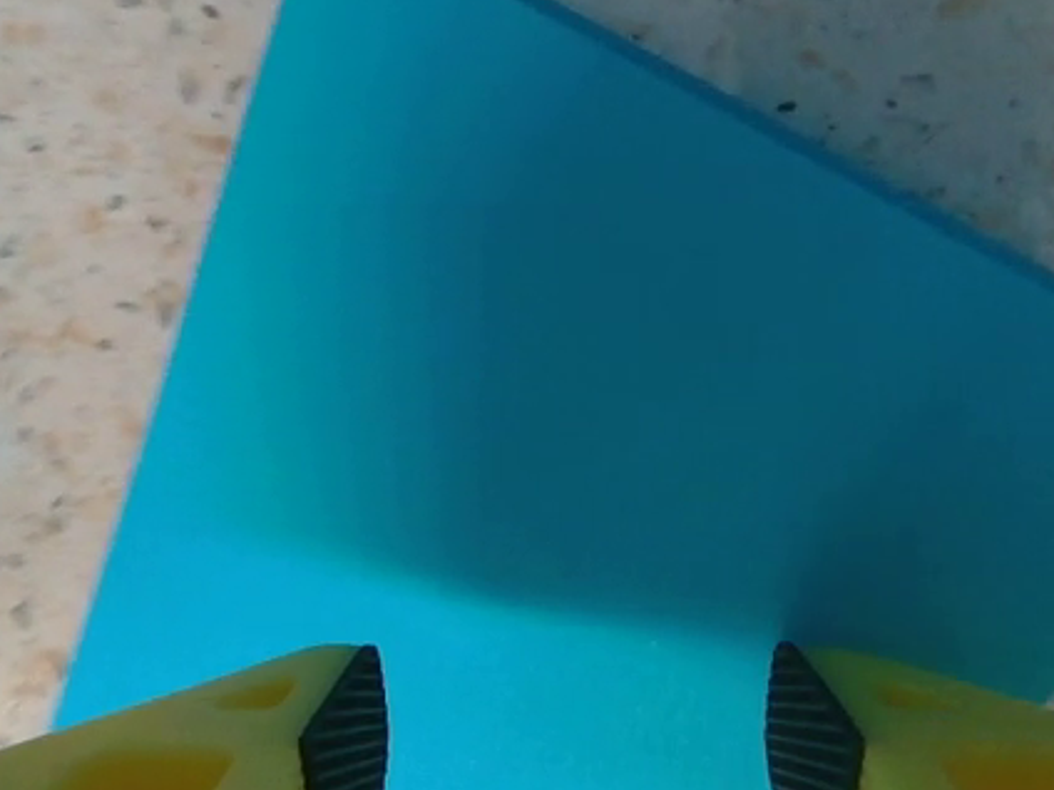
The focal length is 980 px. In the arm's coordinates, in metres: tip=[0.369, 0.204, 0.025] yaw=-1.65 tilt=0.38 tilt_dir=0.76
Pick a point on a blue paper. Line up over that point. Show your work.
Blue paper: at (572, 391)
Spot straight below the gripper: (609, 631)
Offset right in the picture ~ -0.004 m
Offset up in the picture ~ 0.027 m
Picture right, in the arm's axes = (cos(yaw), sin(yaw)) = (cos(-1.65), sin(-1.65)) = (-0.079, -0.997)
Picture up, in the arm's axes = (-sin(yaw), cos(yaw)) = (0.997, -0.079)
Move = offset right * picture right + offset up * picture up = -0.004 * (-0.079, -0.997) + 0.027 * (0.997, -0.079) = (0.027, 0.002) m
New position = tip + move = (0.369, 0.204) + (0.027, 0.002) = (0.396, 0.206) m
Length of the move = sqrt(0.027**2 + 0.002**2) = 0.027 m
Lined up already (within 0.02 m)? 0.027 >= 0.02, so no
